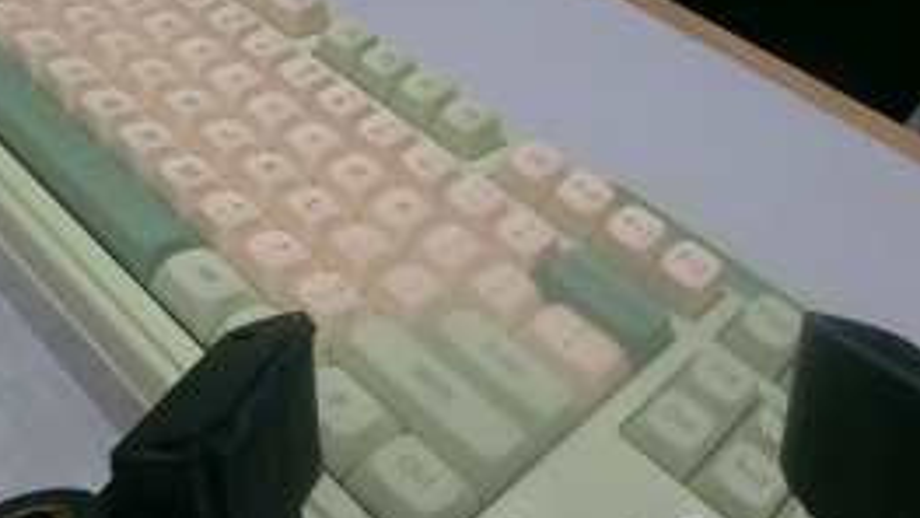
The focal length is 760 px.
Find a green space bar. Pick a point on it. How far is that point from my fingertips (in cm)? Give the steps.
Where the fingertips would meet: pixel (551, 387), depth ≈ 11.2 cm
Green space bar: pixel (89, 180), depth ≈ 19.1 cm
Forward = object depth − fingertip depth = 19.1 − 11.2 = 7.9 cm
Right of the fingertips ≈ -11.0 cm
Down from the fingertips ≈ -4.8 cm
Distance = √(forward² + right² + down²) = √(7.9² + (-11.0)² + (-4.8)²) = 14.4 cm
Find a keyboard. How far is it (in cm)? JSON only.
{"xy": [211, 155], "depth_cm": 21.1}
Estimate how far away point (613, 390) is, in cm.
18.5
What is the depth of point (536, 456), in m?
0.167
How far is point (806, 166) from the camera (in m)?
0.359
